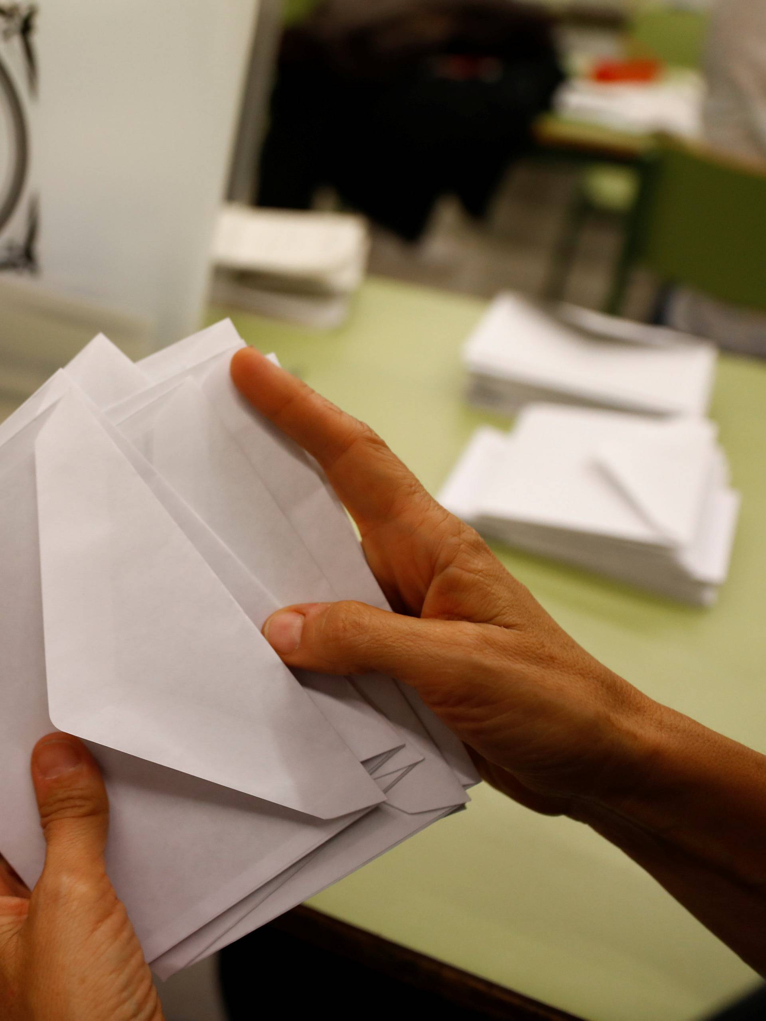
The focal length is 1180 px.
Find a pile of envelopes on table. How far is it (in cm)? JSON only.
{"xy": [605, 494], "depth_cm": 61.2}
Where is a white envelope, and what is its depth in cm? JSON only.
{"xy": [164, 642], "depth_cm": 40.0}
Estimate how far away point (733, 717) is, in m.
0.510
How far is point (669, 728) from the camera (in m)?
0.431
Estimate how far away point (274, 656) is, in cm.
40.8
